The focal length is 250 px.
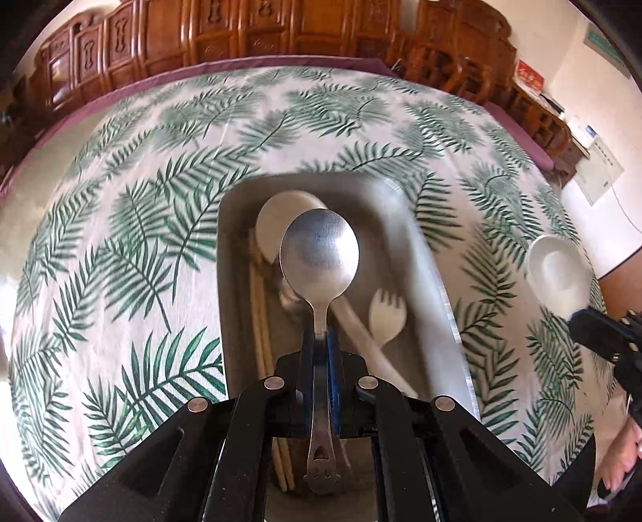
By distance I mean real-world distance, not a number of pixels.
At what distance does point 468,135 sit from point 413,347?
42.1cm

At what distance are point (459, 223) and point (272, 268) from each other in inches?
7.86

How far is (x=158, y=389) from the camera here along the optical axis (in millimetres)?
132

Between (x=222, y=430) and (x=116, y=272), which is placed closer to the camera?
(x=222, y=430)

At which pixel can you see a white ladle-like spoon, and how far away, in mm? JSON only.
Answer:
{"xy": [277, 217], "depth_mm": 172}

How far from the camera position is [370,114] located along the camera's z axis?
1.026 ft

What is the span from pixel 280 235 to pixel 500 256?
0.774ft

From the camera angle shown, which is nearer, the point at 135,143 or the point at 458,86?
the point at 135,143

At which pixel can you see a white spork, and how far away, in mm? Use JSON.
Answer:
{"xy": [387, 317], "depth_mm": 154}

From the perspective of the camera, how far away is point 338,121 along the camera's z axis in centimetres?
28.9

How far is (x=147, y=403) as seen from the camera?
12.5 centimetres

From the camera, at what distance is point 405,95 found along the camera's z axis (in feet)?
1.26

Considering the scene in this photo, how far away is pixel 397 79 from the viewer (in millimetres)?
433

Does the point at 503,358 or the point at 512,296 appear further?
the point at 512,296

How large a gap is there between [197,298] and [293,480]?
145 mm

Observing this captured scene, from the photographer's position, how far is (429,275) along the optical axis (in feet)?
0.46

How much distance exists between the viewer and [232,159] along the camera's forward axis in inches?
9.17

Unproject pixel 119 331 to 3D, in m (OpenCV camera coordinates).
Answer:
(-0.159, 0.046, 0.143)

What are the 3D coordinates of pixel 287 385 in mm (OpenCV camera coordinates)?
(-12, 39, 80)

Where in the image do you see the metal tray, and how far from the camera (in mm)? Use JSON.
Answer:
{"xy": [416, 274], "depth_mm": 157}

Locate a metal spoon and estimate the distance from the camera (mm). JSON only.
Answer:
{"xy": [319, 251], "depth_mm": 133}
